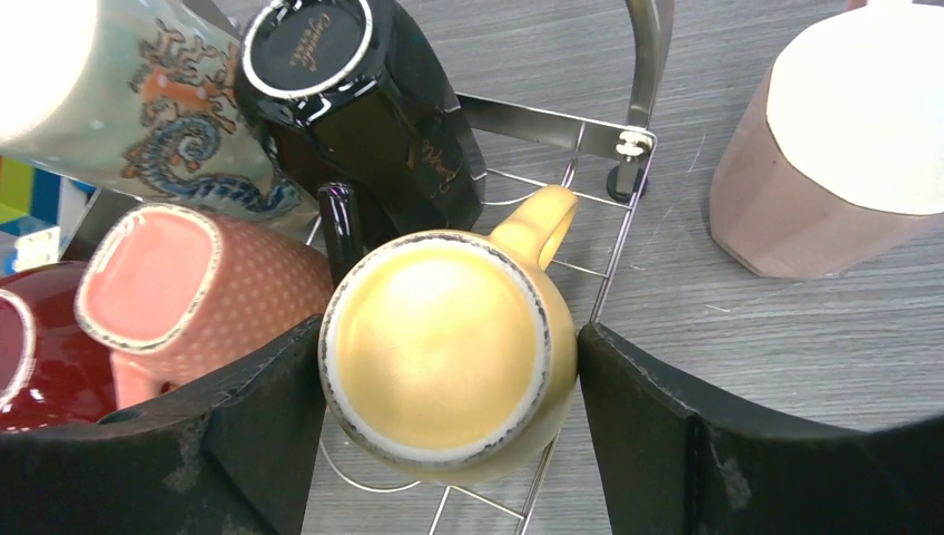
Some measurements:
quick one: does the yellow cup seen at [446, 348] move right or left to get to the red mug seen at [57, 383]? left
Would the yellow cup seen at [446, 348] turn out narrow enough for fingers spreading to 10cm? True or false? true
Does moving the red mug seen at [57, 383] to where the yellow cup seen at [446, 348] is mean moving it farther from the camera or closer to the camera? closer
